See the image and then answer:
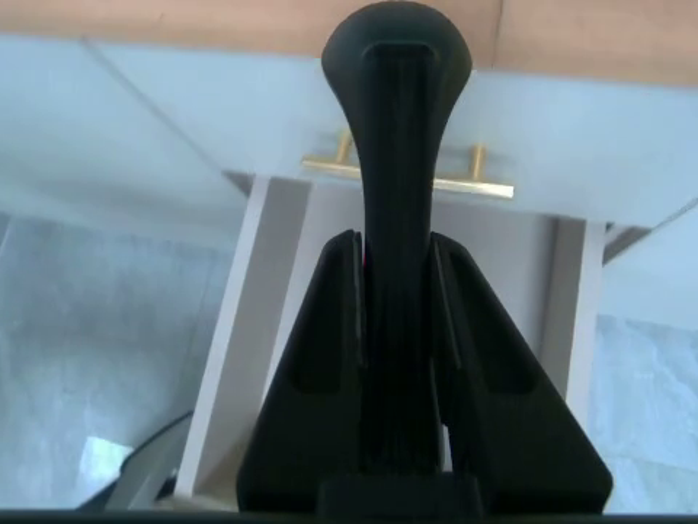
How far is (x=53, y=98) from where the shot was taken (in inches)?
13.62

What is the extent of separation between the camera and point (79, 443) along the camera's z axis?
3.424 ft

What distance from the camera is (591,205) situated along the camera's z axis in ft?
1.178

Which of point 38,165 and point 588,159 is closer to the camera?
point 588,159

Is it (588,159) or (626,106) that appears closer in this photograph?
(626,106)

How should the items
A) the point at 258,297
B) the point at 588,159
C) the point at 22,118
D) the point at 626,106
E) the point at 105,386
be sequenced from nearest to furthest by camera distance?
the point at 626,106
the point at 588,159
the point at 22,118
the point at 258,297
the point at 105,386

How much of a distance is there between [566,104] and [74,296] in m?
1.167

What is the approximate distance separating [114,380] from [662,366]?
43.83 inches

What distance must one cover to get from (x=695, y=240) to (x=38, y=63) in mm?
502

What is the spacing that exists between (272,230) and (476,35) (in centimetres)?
36.4

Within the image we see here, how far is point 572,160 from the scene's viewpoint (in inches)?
11.41

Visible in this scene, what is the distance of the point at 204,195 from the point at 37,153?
0.581 feet

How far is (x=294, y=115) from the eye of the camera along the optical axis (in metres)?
0.303

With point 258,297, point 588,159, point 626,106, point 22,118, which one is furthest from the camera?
point 258,297

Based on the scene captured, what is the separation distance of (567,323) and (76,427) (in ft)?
3.453

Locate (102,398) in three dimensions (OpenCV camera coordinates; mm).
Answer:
(-544, 300, 1053)

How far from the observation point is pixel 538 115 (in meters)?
0.244

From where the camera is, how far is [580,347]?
0.427 meters

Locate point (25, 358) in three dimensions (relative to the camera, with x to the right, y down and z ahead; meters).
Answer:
(-0.746, 0.223, 1.100)

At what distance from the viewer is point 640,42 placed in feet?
0.638

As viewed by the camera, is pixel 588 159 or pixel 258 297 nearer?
pixel 588 159

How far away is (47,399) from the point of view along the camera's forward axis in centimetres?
107.4

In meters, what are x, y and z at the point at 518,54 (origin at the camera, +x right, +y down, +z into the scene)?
(0.073, -0.089, 0.202)
